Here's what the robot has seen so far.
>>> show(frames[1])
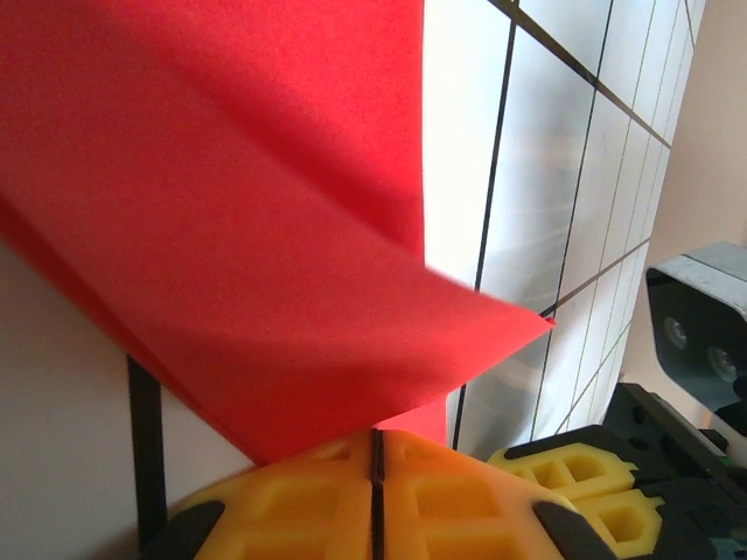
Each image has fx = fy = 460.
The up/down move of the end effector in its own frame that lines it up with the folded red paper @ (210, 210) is 55 mm up.
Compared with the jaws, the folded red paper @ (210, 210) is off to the left.
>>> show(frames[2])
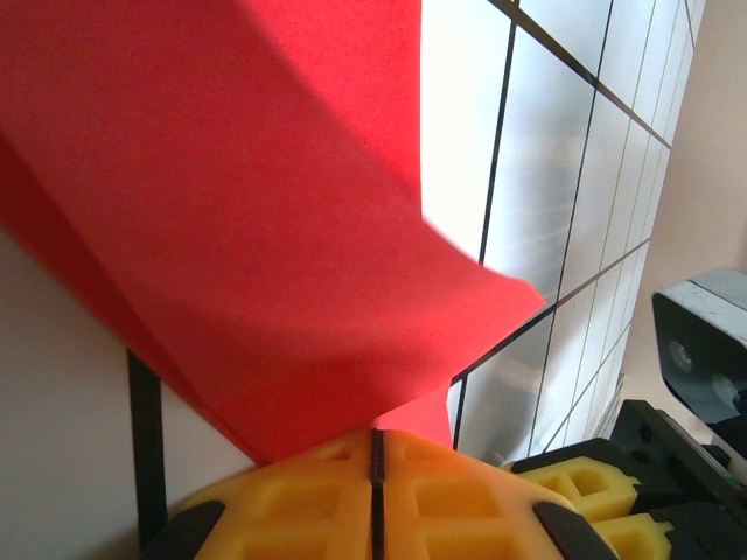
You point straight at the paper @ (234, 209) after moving 20 mm to the left and 54 mm up.
